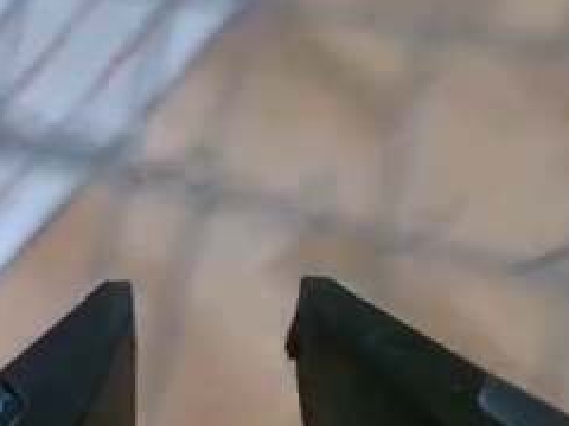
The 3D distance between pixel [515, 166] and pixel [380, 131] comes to 2 in.
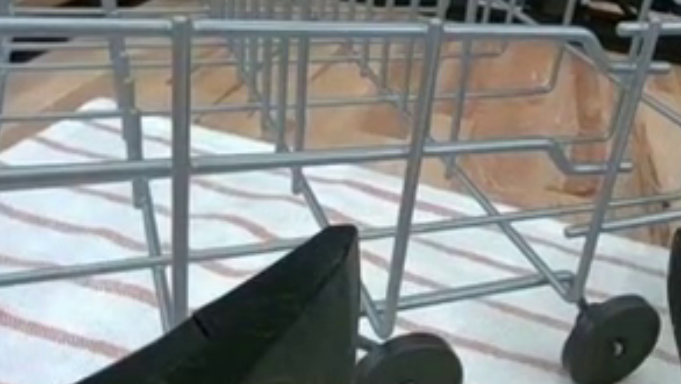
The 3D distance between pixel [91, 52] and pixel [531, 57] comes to 14 in.
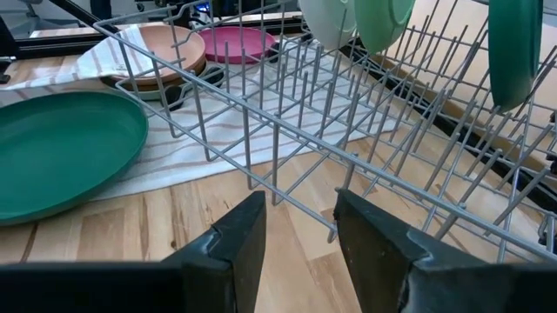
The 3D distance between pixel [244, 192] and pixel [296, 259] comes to 4 in.
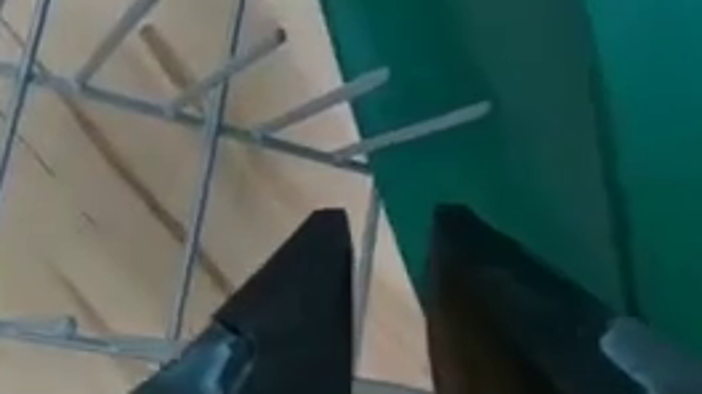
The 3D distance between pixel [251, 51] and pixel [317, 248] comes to 10 in.
